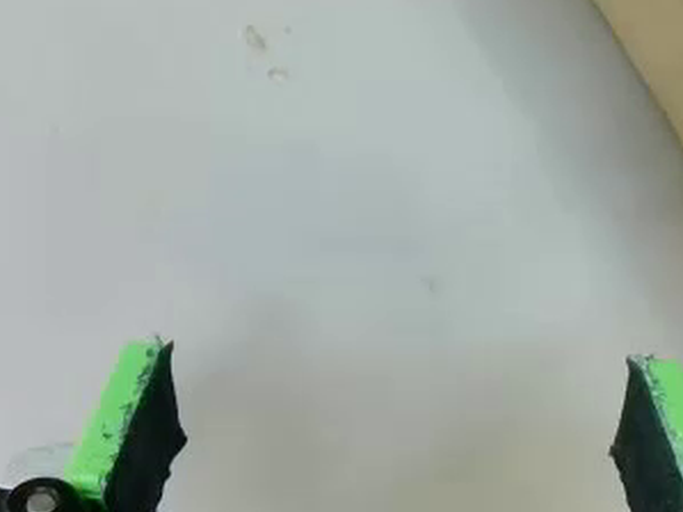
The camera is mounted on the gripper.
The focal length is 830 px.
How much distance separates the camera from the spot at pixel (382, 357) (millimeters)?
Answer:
Depth: 242 mm.
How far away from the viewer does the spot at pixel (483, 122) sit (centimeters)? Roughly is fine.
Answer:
It's roughly 24 cm from the lens.
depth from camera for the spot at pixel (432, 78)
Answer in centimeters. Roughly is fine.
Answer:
Estimated at 24 cm.
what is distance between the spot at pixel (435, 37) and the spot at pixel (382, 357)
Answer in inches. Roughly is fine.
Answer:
Around 4 in, point to point.
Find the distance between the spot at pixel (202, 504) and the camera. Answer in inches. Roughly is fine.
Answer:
I'd say 10 in.
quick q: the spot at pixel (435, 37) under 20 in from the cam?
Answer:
yes
